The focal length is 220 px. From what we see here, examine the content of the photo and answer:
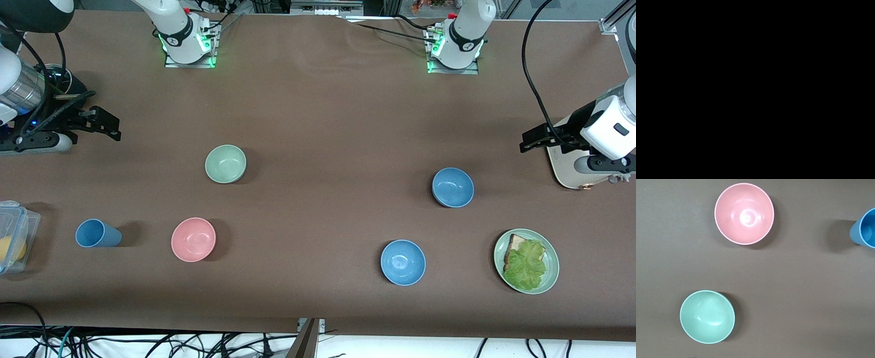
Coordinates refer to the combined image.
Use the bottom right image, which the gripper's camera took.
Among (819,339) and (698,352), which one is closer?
(819,339)

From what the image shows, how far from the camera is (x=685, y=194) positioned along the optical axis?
56.8 centimetres

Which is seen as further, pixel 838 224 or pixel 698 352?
pixel 698 352

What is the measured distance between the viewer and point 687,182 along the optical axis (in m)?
0.57

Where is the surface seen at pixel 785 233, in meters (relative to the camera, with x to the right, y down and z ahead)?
(0.075, -0.088, 0.544)

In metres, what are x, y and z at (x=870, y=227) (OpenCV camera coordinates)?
(0.282, -0.103, 0.513)

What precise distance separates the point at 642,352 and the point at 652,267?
0.24 meters

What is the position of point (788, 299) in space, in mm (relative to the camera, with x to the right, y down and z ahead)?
(87, 81, 553)

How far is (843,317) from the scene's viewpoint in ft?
1.77

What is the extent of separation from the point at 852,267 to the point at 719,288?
0.35 metres

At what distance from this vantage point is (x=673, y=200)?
57.3 cm

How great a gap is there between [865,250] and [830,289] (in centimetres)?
13.1

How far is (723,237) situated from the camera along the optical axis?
56.4 centimetres

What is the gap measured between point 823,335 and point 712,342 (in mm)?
287

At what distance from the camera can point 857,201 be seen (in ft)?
1.70

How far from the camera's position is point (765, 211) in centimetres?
52.3

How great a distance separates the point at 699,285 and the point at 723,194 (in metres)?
0.24

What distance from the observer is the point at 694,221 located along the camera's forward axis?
57.0cm

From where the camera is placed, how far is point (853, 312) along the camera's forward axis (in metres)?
0.53

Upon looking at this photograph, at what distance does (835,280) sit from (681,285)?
0.40m
